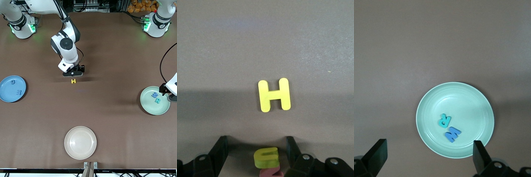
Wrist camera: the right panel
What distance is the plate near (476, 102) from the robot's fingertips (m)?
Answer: 0.237 meters
